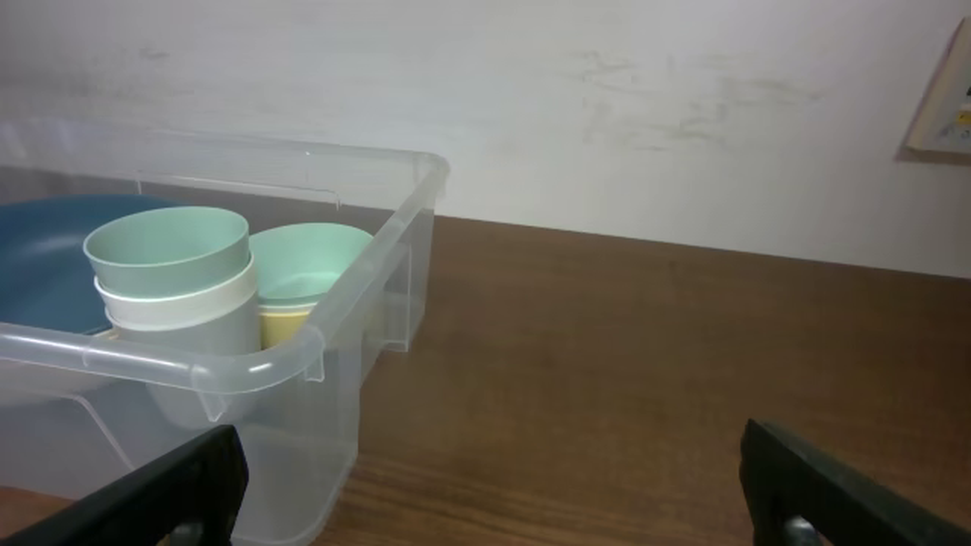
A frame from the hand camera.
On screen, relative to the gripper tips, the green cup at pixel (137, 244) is higher.
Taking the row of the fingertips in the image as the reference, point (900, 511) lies below it.
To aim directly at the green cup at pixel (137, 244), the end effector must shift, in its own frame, down.
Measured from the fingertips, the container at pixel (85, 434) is 0.21 meters away.
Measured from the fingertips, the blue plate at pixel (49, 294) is 0.45 meters away.
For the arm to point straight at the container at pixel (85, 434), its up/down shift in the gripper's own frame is 0.08 meters down.
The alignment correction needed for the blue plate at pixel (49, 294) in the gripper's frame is 0.34 meters left and 0.11 meters down.
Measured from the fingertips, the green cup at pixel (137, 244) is 0.27 meters away.
